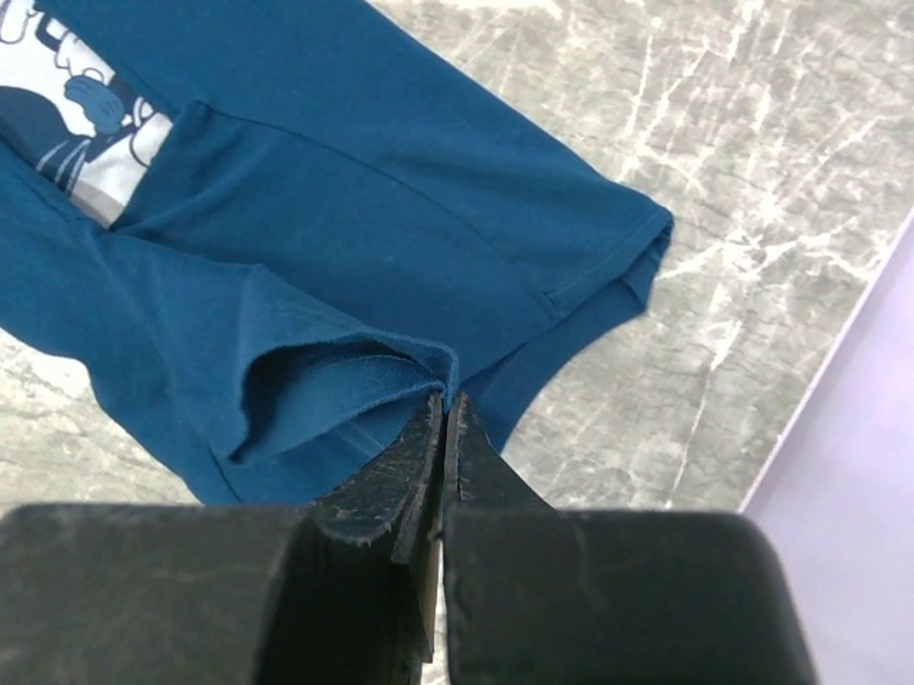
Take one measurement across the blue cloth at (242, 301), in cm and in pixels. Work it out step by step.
Real size ~ 24.5 cm
Endpoints: (144, 445), (419, 45)
Size in the image = sqrt((419 - 144)**2 + (445 - 45)**2) = 485 px
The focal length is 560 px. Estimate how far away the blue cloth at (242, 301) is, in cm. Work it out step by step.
Distance = focal length * real size / size in the image = 560 * 24.5 / 485 = 28.3 cm
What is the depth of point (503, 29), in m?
0.297
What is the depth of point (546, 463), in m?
0.310
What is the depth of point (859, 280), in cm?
32.8
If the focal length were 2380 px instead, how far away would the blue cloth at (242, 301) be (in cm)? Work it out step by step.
Distance = focal length * real size / size in the image = 2380 * 24.5 / 485 = 120.2 cm
